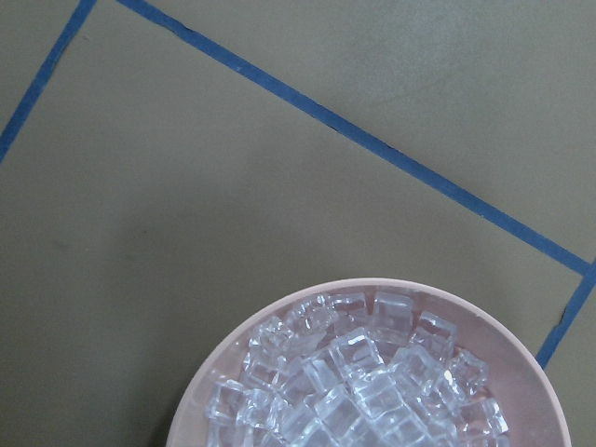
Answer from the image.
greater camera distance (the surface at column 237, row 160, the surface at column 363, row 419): the surface at column 237, row 160
